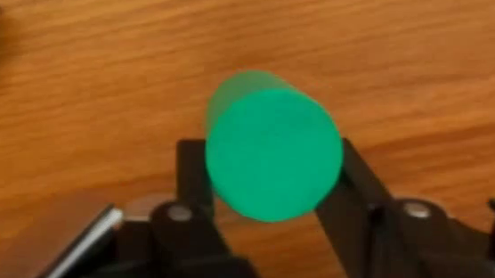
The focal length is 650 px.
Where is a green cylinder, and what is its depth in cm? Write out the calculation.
Location: (273, 148)
Opposite edges: (230, 206), (303, 93)
Apparent size = sqrt((303 - 230)**2 + (206 - 93)**2) = 135 px
Physical size ~ 3.1 cm
Distance from the camera = focal length * physical size / apparent size = 650 * 3.1 / 135 = 14.9 cm
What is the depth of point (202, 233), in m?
0.118
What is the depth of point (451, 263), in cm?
10.3
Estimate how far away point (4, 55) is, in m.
0.247
